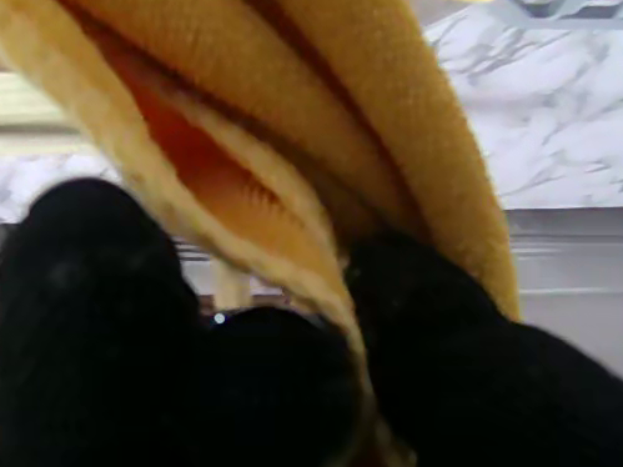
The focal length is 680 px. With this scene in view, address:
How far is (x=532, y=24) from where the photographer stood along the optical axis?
1.000 ft

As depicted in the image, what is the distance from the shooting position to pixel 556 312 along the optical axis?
644 mm

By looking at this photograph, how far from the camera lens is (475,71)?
0.344 metres

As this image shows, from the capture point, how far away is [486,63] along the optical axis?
13.27 inches

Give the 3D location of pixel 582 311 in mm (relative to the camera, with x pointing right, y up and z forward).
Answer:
(244, -74, 658)

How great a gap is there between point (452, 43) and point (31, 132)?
18.5 cm

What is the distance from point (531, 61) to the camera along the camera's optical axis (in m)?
0.343

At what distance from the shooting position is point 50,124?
0.925 ft

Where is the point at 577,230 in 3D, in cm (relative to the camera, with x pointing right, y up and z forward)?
(24.7, 0.0, 68.6)

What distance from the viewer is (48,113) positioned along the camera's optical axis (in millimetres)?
272

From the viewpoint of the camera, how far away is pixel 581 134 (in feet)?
1.495

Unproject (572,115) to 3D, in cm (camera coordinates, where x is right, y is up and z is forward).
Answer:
(14.7, 6.6, 42.3)

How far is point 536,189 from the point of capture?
0.566 metres

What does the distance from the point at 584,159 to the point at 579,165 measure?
1.2 centimetres
